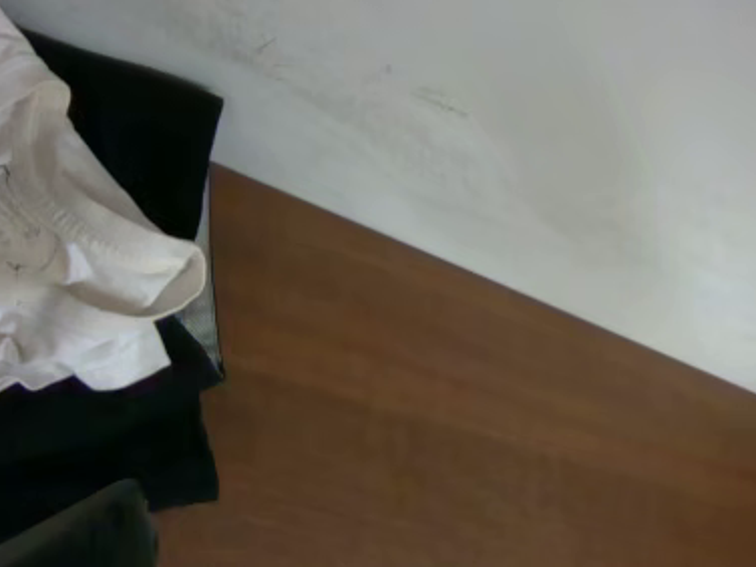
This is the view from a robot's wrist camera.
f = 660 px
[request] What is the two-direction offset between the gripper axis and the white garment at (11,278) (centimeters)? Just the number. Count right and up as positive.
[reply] (-23.3, -6.9)
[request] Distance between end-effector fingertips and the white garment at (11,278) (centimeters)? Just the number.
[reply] 33.0
